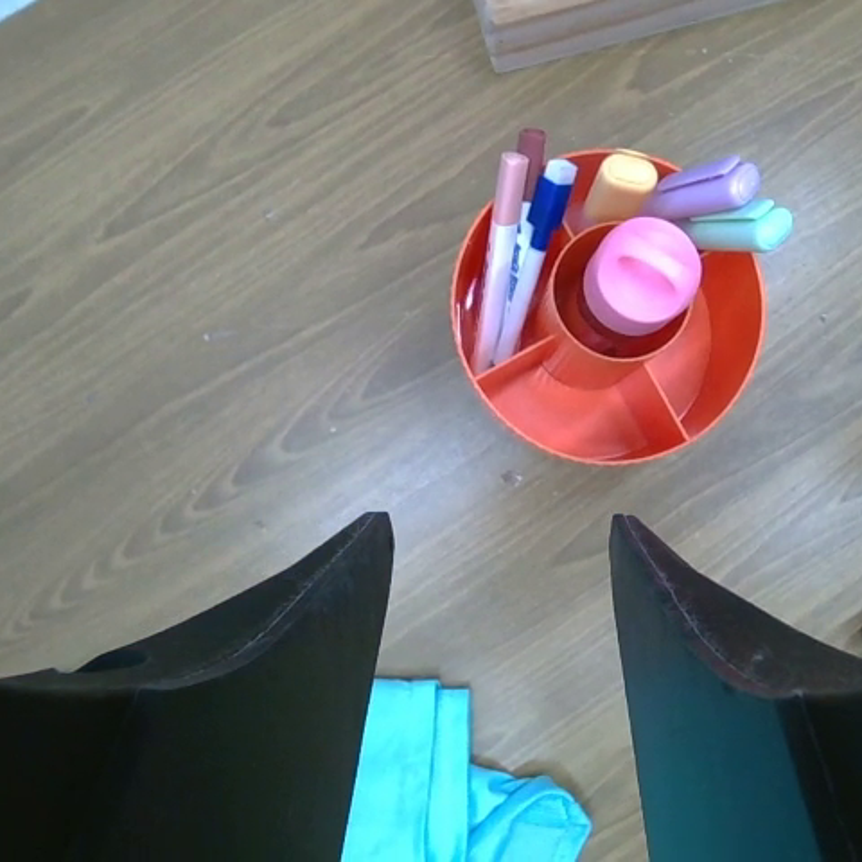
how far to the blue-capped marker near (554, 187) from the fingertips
8.2 inches.
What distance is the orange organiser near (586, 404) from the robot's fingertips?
10.0 inches.
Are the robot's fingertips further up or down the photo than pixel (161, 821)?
Up.
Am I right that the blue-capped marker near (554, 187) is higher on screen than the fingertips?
Yes.
